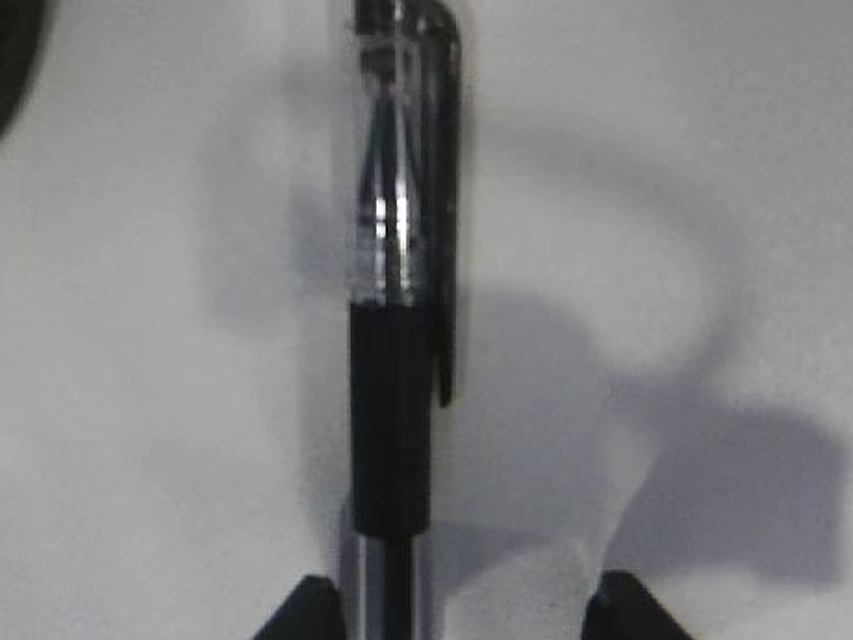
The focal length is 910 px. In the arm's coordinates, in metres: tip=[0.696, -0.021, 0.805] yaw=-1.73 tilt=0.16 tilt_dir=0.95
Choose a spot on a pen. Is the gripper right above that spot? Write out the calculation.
Pen: pixel (394, 371)
Spot straight below the gripper: (461, 579)
Offset right in the picture ~ -0.007 m
Offset up in the picture ~ 0.031 m
Picture right, in the arm's axes = (cos(yaw), sin(yaw)) = (cos(-1.73), sin(-1.73)) = (-0.159, -0.987)
Picture up, in the arm's axes = (-sin(yaw), cos(yaw)) = (0.987, -0.159)
Move = offset right * picture right + offset up * picture up = -0.007 * (-0.159, -0.987) + 0.031 * (0.987, -0.159) = (0.032, 0.002) m
New position = tip + move = (0.696, -0.021) + (0.032, 0.002) = (0.728, -0.019) m
Length of the move = sqrt(0.032**2 + 0.002**2) = 0.032 m
Lined up (within 0.02 m)? 0.032 >= 0.02, so no
